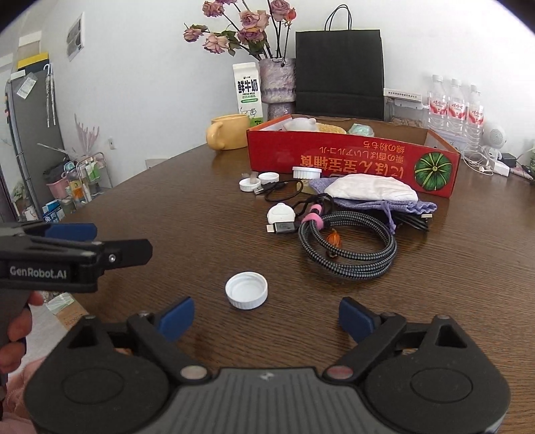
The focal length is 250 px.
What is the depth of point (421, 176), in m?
0.295
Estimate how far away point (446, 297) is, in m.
0.157
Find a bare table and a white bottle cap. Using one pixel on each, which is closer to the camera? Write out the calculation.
Bare table: pixel (187, 217), depth ≈ 29.1 cm
White bottle cap: pixel (246, 289), depth ≈ 18.0 cm
Depths: 18.0 < 29.1
Closer to the camera: white bottle cap
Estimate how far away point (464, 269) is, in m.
0.177
